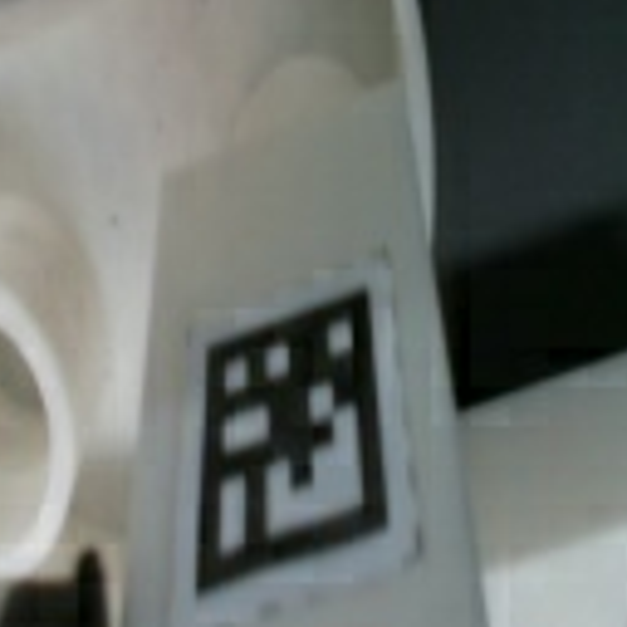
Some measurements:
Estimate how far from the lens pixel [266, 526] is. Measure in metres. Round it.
About 0.08 m
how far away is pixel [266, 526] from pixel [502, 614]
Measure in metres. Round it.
About 0.07 m
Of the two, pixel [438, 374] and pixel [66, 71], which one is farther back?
Pixel [66, 71]
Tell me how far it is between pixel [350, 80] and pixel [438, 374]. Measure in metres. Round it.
About 0.06 m
